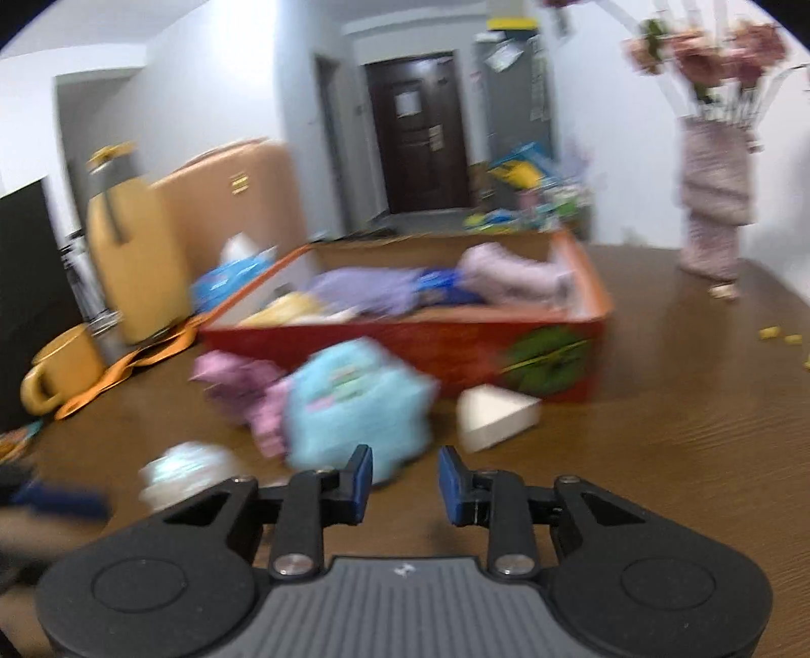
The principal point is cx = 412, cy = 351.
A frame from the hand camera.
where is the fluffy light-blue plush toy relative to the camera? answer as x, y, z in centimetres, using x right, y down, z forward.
(-2.9, 2.3, 21.6)

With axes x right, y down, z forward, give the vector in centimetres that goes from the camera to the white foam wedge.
(5.5, 3.2, 22.9)

